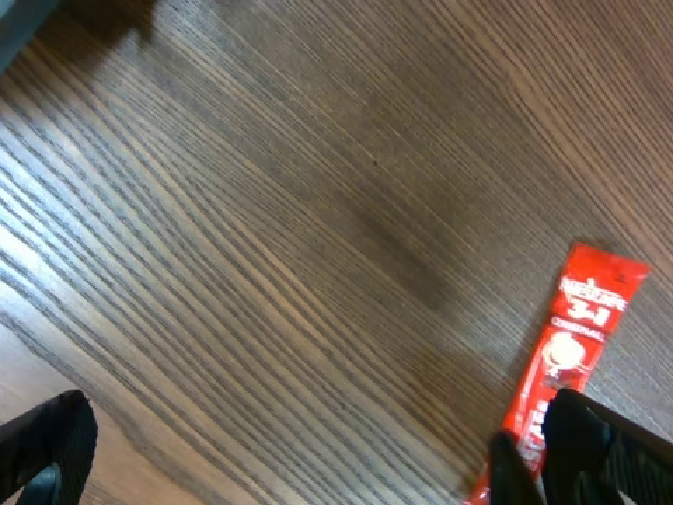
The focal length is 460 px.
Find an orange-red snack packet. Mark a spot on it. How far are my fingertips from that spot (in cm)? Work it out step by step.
Where the fingertips would meet: pixel (318, 415), depth ≈ 9.5 cm
Orange-red snack packet: pixel (603, 278), depth ≈ 21.7 cm
Forward = object depth - fingertip depth = 21.7 - 9.5 = 12.2 cm
Right of the fingertips ≈ 13.5 cm
Down from the fingertips ≈ -2.2 cm
Distance = √(forward² + right² + down²) = √(12.2² + 13.5² + (-2.2)²) = 18.3 cm
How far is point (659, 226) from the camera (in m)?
0.220
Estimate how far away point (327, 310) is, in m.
0.219
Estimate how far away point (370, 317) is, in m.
0.222
